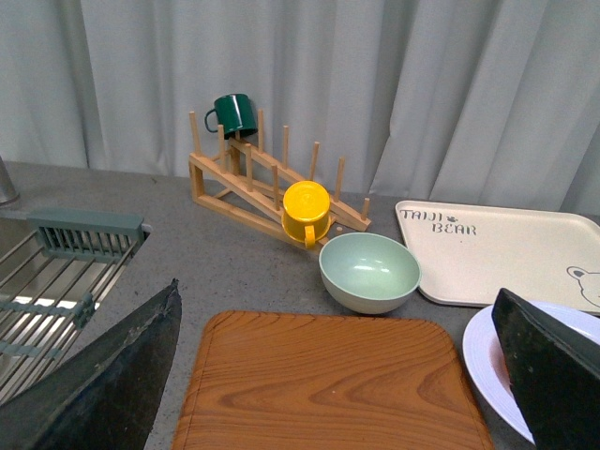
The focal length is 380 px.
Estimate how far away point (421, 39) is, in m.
0.599
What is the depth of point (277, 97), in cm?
69.6
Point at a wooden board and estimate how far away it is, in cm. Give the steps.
Location: (279, 380)
Opposite edges: (190, 380), (466, 380)
Span in pixels = 466 - 190 = 276 px
Physical span ≈ 30.0 cm
Distance = focal length · physical span / span in pixels = 380 · 30.0 / 276 = 41.3 cm
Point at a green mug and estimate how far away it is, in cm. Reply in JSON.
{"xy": [232, 108], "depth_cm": 67.3}
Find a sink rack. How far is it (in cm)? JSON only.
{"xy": [76, 250], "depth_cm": 66.2}
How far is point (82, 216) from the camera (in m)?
0.646
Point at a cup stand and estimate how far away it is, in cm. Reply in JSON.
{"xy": [267, 201], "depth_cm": 62.3}
